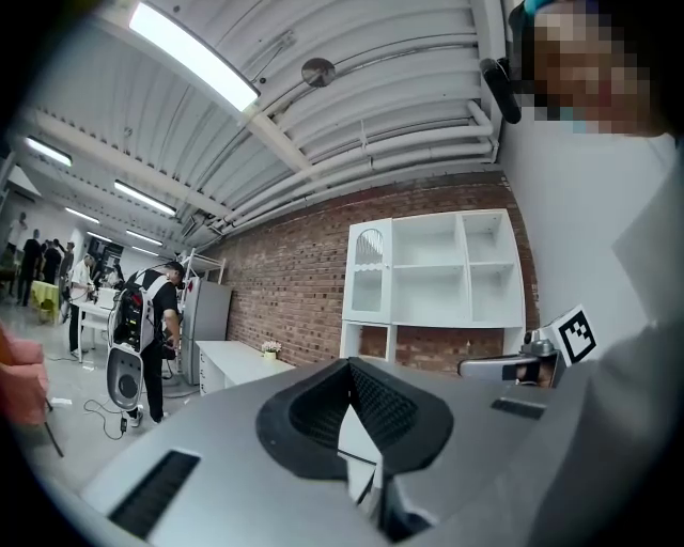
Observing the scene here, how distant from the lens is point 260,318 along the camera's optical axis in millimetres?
1747

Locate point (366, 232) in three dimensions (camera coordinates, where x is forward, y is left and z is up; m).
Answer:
(1.005, -0.153, 0.259)

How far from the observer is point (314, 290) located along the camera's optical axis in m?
1.470

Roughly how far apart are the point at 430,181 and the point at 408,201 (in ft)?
0.930

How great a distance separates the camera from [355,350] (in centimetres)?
103.0

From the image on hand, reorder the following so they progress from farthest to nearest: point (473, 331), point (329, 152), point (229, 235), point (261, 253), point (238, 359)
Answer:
point (229, 235) → point (261, 253) → point (329, 152) → point (238, 359) → point (473, 331)

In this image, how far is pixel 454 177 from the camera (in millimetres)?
1084

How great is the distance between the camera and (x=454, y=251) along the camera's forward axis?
35.98 inches

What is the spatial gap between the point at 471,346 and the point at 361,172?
1540 millimetres

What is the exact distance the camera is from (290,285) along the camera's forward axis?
1631 millimetres

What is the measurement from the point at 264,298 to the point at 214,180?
74.11 inches

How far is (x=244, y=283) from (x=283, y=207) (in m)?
1.202

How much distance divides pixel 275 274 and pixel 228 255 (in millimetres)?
1586

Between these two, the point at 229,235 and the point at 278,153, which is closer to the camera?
the point at 278,153

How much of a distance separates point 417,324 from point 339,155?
4.419 feet

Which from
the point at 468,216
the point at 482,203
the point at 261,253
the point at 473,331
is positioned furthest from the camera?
the point at 261,253

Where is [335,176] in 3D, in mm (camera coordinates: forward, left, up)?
(1341, 64, 877)

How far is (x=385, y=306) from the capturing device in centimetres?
83.2

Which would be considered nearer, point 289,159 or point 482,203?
point 482,203

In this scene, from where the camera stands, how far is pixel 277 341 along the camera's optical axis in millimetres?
1539

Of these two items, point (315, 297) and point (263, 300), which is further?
point (263, 300)

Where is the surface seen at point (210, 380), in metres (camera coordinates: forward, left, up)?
(1.218, 1.390, -1.142)

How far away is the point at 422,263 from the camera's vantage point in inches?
39.31
